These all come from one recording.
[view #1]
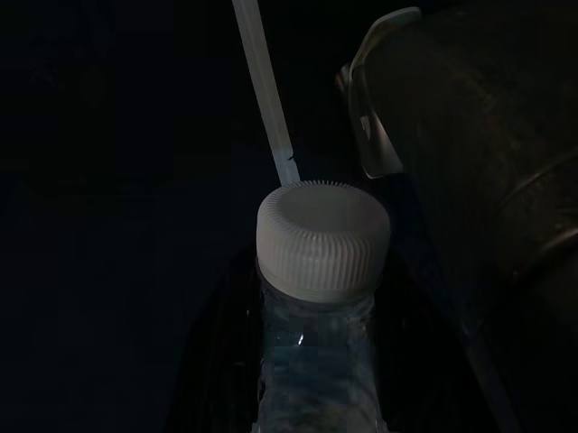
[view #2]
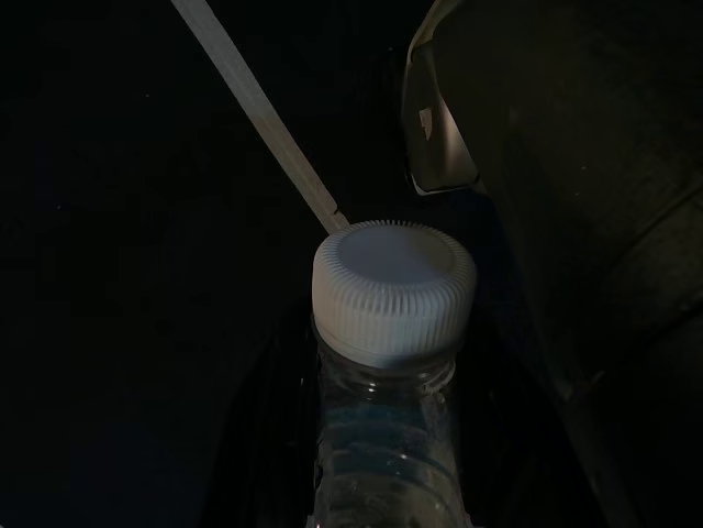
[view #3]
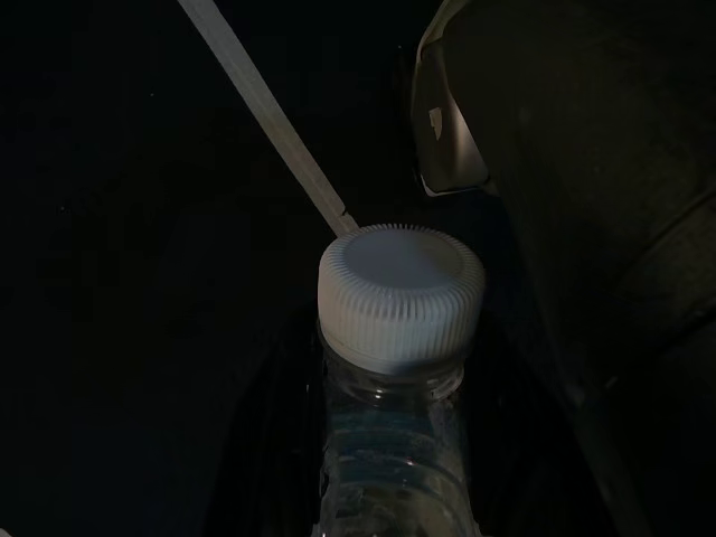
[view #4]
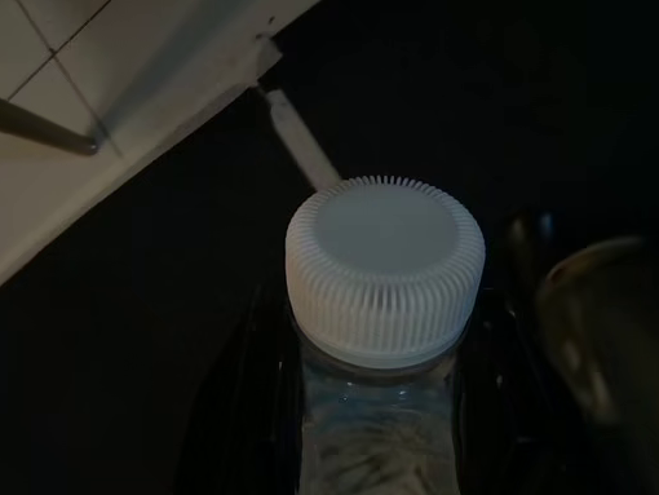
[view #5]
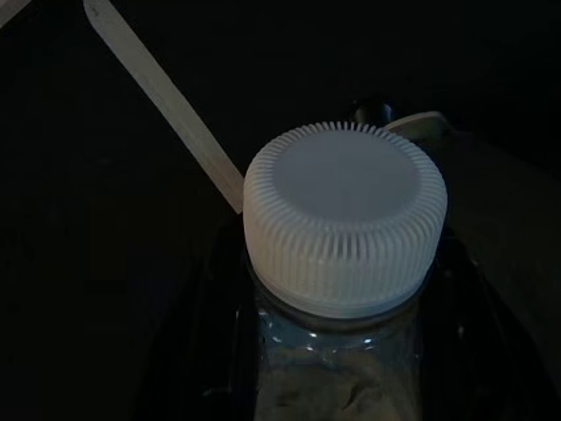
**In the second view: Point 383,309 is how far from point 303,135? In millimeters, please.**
352

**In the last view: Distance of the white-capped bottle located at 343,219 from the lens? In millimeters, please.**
68

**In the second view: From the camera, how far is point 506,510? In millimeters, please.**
66

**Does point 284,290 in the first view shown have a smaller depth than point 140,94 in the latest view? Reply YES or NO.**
YES.

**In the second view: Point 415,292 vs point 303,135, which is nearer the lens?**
point 415,292

